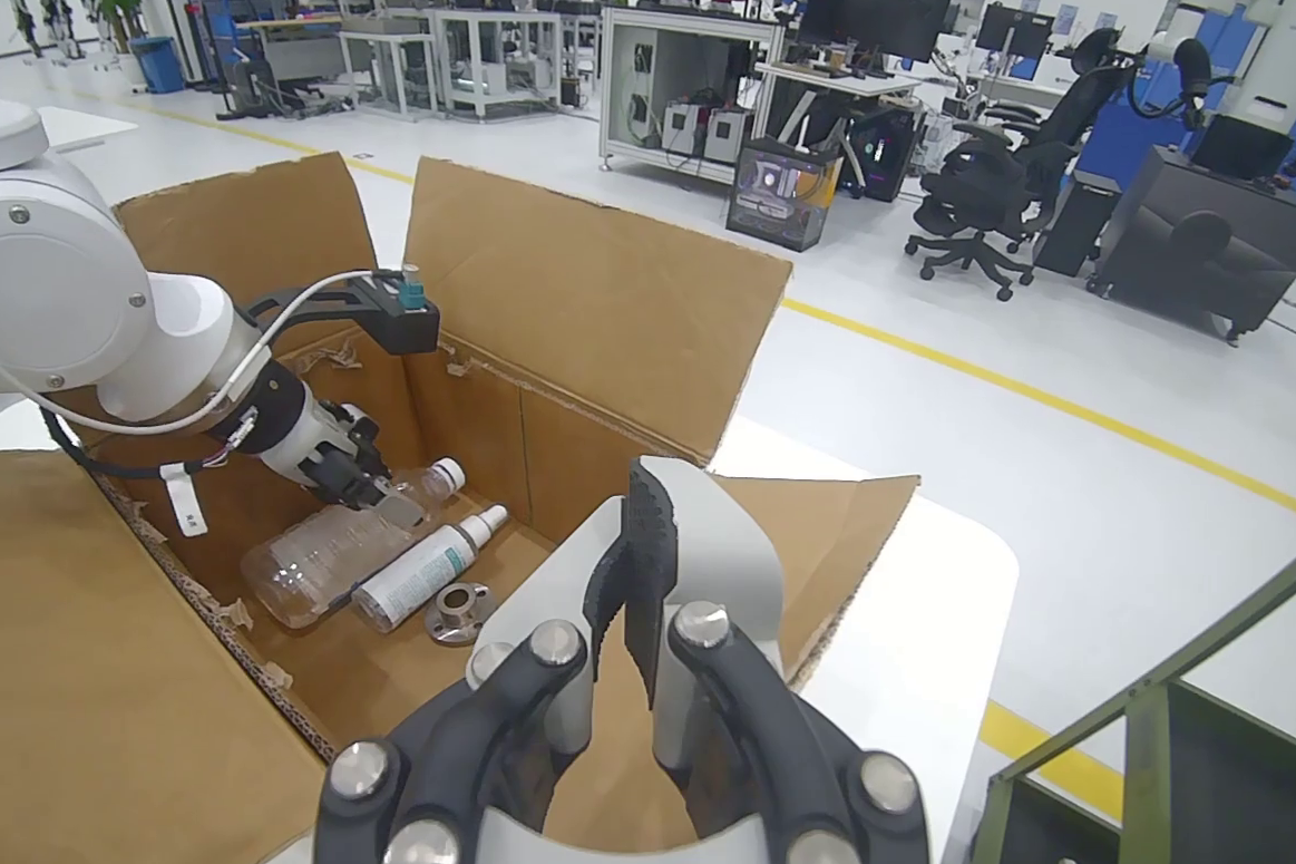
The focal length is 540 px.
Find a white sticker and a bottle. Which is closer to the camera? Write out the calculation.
White sticker: pixel (182, 491), depth ≈ 24.8 cm
Bottle: pixel (305, 572), depth ≈ 39.8 cm
Depths: 24.8 < 39.8
Answer: white sticker
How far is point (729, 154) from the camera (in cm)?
304.0
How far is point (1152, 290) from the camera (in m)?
2.478
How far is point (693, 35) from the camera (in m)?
3.017
